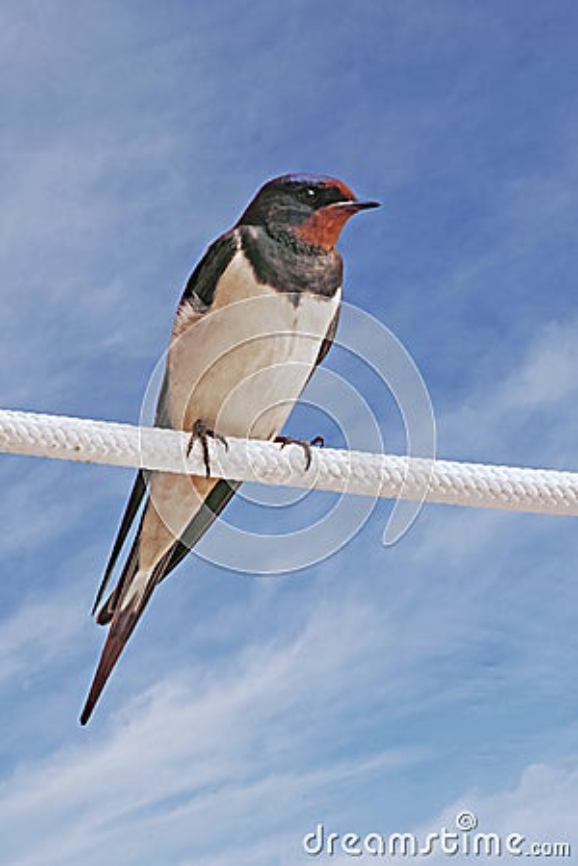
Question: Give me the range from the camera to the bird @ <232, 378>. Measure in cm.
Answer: roughly 52.6 cm

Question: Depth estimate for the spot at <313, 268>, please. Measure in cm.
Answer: roughly 52.8 cm

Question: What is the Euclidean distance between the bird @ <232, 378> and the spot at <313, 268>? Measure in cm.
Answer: roughly 3.7 cm

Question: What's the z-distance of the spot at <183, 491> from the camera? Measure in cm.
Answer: roughly 53.9 cm

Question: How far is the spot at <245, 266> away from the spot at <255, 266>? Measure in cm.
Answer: roughly 0.3 cm

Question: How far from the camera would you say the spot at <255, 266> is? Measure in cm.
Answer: roughly 52.5 cm

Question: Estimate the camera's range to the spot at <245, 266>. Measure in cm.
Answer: roughly 52.5 cm

